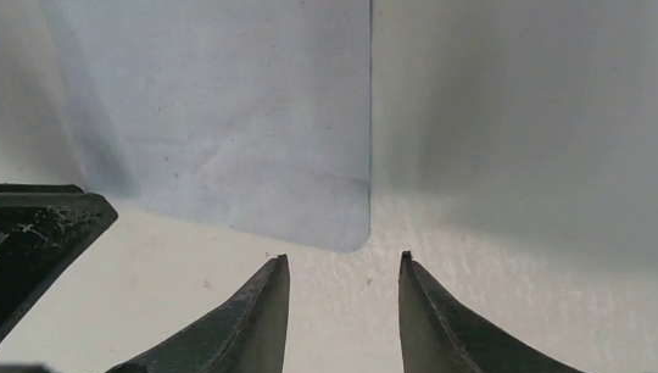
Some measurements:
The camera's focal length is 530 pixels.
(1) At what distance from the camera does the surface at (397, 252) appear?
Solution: From the lens, the surface at (397, 252) is about 6.8 inches away.
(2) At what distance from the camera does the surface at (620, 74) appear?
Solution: From the lens, the surface at (620, 74) is about 5.1 inches away.
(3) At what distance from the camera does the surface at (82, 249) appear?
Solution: From the lens, the surface at (82, 249) is about 8.0 inches away.
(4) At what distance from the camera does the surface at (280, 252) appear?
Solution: From the lens, the surface at (280, 252) is about 7.7 inches away.
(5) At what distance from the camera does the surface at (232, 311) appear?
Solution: From the lens, the surface at (232, 311) is about 4.1 inches away.
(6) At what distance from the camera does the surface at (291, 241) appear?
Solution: From the lens, the surface at (291, 241) is about 7.6 inches away.
